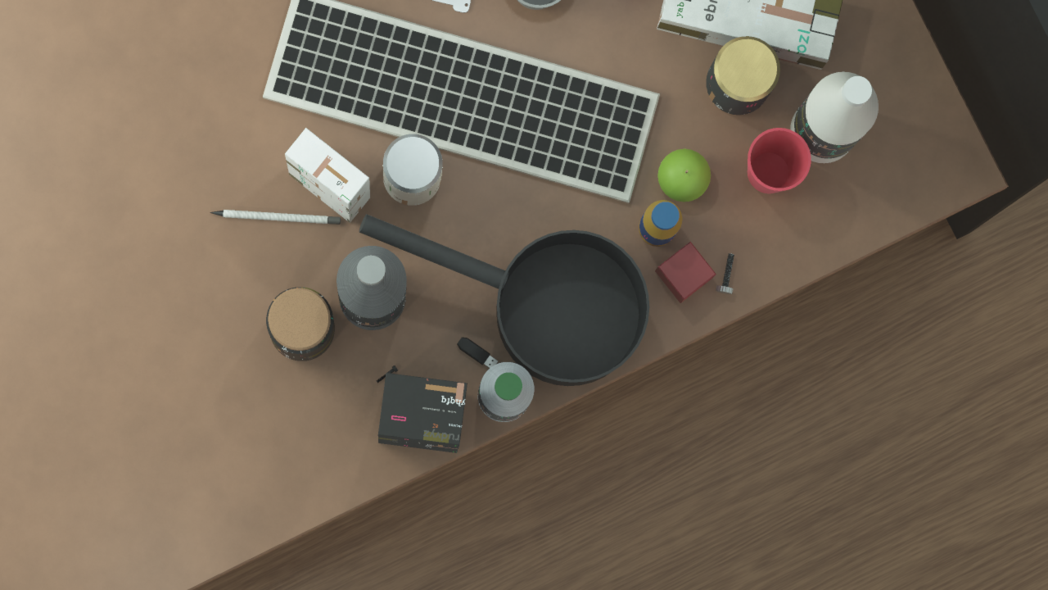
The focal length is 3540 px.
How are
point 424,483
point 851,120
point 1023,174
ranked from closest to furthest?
1. point 851,120
2. point 1023,174
3. point 424,483

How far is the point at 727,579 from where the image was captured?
462.5cm

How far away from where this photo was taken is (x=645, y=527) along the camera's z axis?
4.63 meters

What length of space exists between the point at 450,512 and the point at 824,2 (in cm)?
97.8

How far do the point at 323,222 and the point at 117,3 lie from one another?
1.132ft

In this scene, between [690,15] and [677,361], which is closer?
[690,15]

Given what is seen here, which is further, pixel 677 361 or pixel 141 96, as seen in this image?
pixel 677 361

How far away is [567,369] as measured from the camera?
4.01 meters

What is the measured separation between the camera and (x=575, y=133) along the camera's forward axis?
402.5 cm

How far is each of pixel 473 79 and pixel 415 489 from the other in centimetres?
78.1

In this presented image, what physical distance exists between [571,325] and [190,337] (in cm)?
43.2

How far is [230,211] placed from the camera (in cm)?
401.2

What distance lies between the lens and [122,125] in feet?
13.20

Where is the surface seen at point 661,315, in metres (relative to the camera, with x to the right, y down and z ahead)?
(0.157, 0.024, 4.026)

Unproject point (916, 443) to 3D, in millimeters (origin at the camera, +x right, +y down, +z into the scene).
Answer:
(516, 195, 4652)

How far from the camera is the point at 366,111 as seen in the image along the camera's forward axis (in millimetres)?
4019

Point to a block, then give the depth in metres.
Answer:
[685,272], 3.985 metres

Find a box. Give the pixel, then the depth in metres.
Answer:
(327, 175), 3.848 metres

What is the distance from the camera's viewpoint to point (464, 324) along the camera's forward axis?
401.7cm
